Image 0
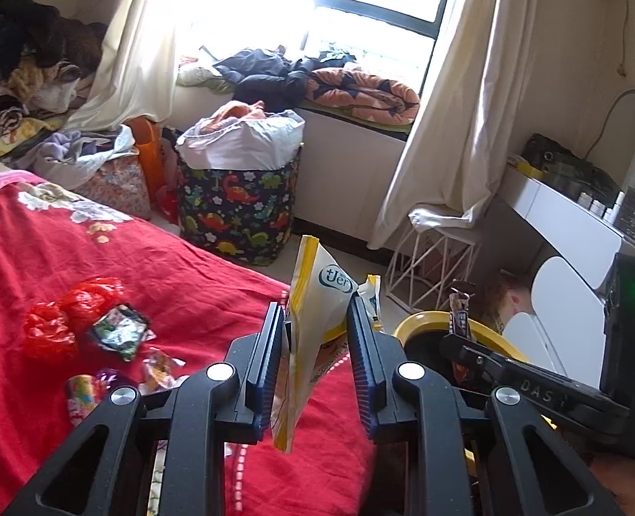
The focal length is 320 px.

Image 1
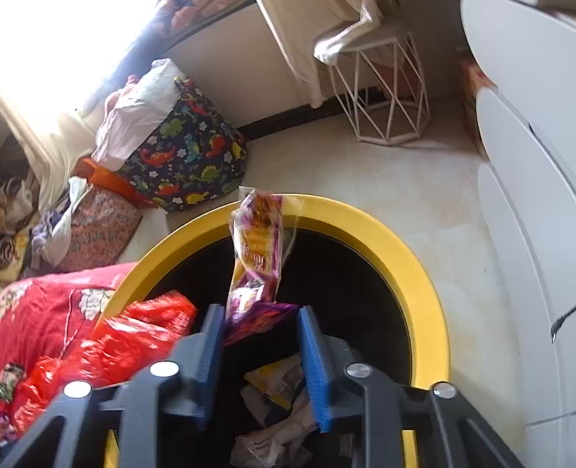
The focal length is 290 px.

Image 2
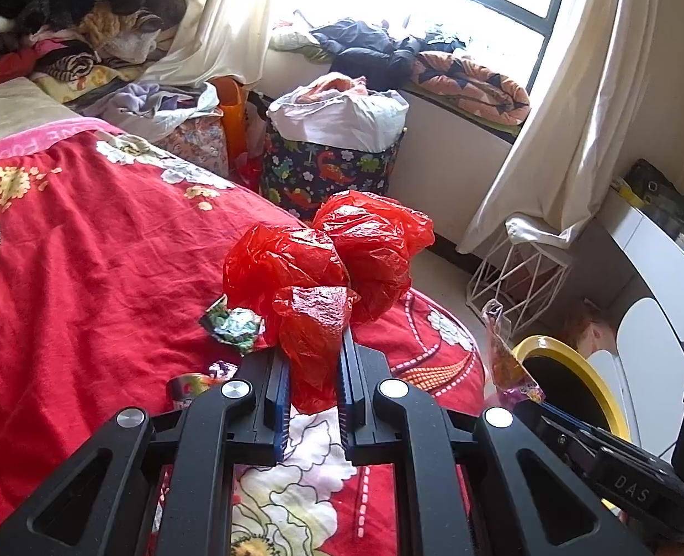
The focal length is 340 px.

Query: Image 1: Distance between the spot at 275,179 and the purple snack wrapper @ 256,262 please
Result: 107.5 cm
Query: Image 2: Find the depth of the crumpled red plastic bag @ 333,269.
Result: About 11.5 cm from the camera.
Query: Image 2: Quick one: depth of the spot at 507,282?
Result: Approximately 150.1 cm.
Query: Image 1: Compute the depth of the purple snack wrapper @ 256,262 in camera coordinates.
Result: 13.2 cm from the camera.
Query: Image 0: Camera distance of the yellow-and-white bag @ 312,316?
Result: About 11.0 cm.
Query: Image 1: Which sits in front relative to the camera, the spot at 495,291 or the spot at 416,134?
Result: The spot at 495,291 sits closer.
